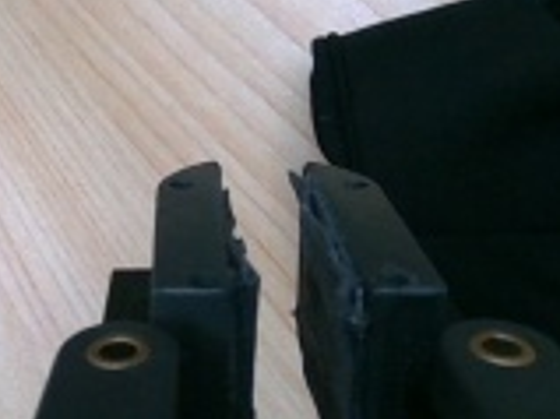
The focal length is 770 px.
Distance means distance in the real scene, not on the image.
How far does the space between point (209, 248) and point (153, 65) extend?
10.4 cm

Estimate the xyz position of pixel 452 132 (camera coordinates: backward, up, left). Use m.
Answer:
(-0.150, 0.015, -0.032)

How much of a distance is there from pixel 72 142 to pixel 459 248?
0.088 metres

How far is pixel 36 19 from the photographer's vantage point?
182 millimetres

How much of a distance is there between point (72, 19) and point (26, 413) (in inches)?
3.65

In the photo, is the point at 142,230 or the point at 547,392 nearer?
the point at 547,392

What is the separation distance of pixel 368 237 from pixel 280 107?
0.304 ft

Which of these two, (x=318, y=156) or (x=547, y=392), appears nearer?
(x=547, y=392)

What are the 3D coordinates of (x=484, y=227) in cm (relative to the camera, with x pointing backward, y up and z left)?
(-15.1, -0.3, -3.8)

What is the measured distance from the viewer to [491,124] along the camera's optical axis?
5.88 inches

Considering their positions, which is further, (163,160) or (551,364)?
(163,160)

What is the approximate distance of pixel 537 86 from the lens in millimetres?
148

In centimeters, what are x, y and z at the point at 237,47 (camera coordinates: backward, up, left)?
(-17.7, 3.8, 1.0)

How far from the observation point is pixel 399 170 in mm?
151

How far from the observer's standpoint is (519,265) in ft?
0.494

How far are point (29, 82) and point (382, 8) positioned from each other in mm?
85

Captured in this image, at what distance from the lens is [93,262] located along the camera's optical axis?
16.5 centimetres

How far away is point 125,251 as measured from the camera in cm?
16.6

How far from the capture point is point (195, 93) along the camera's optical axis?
0.175 meters

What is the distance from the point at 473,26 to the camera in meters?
0.155

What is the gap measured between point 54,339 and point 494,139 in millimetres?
98
